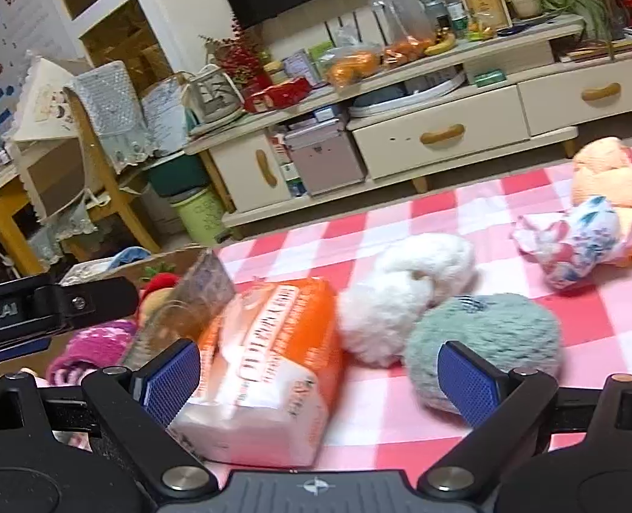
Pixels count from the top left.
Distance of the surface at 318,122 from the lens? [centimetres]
130.6 centimetres
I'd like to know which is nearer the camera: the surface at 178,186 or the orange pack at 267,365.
The orange pack at 267,365
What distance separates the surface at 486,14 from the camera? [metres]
1.029 metres
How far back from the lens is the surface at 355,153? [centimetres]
132.4 centimetres
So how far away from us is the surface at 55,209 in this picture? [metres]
1.515 metres
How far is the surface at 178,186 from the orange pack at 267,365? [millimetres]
1533 millimetres
